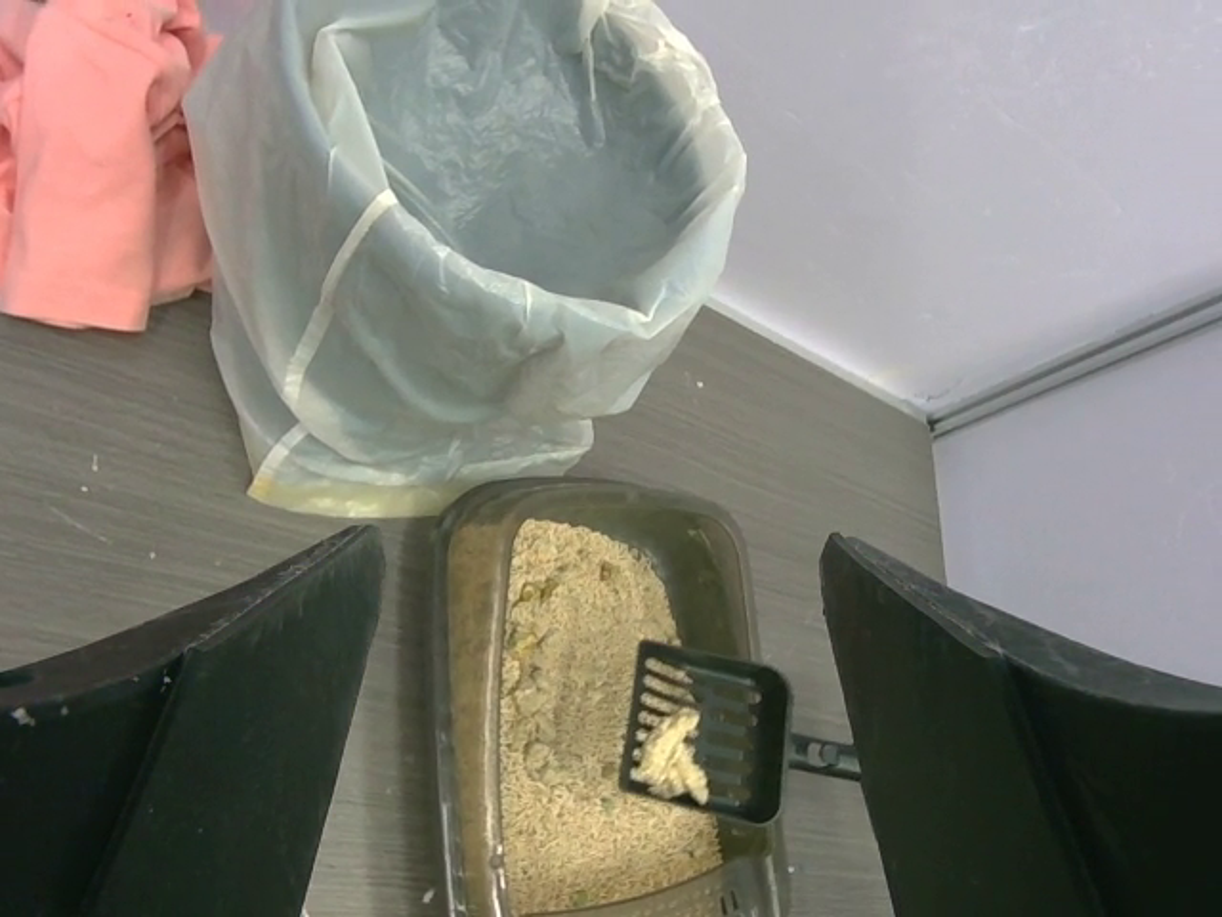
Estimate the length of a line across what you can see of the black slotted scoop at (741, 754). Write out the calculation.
Actual size ≈ 9.7 cm
Edge pixels: (729, 816), (759, 664)
Apparent size = sqrt((759 - 729)^2 + (816 - 664)^2) = 155 px
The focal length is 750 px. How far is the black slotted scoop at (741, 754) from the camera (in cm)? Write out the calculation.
Depth = focal length * actual size / apparent size = 750 * 9.7 / 155 = 46.9 cm
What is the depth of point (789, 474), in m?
0.817
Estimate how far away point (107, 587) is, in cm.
43.5
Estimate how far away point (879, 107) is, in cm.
63.7
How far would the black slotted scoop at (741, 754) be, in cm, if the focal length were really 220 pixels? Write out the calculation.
Depth = focal length * actual size / apparent size = 220 * 9.7 / 155 = 13.8 cm
